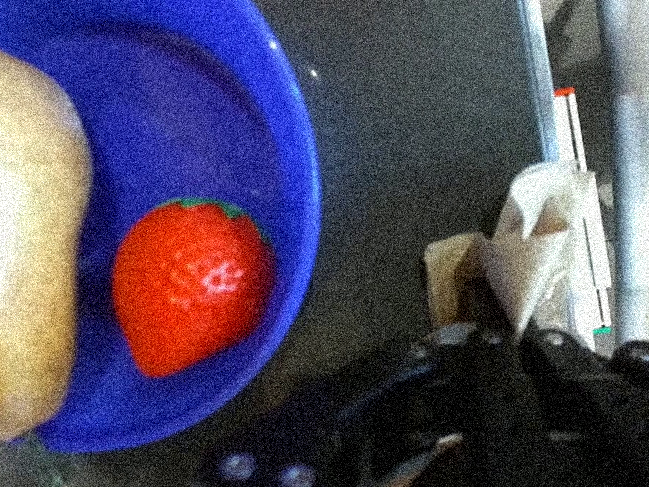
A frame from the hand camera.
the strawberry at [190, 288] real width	4cm.
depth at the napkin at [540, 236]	14cm.
